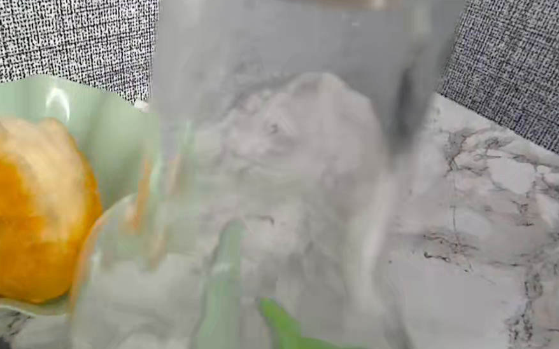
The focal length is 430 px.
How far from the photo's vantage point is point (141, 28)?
43.2 cm

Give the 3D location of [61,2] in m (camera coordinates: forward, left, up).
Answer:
(0.352, 0.201, 0.150)

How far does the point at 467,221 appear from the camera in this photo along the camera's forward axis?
39.1 cm

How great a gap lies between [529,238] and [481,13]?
0.912ft

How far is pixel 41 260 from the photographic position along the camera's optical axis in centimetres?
19.1

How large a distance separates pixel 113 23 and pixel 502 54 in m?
0.44

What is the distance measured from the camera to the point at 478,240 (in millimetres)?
377

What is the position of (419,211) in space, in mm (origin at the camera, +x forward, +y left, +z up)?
(385, -105, -24)

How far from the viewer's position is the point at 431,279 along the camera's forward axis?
13.29 inches

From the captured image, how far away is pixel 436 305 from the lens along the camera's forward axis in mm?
323

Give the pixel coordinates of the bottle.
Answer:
(275,123)

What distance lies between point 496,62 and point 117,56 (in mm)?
436

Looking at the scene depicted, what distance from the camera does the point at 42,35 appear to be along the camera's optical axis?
0.35 metres

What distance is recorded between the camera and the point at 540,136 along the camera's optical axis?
1.822ft

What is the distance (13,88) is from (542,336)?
0.40m
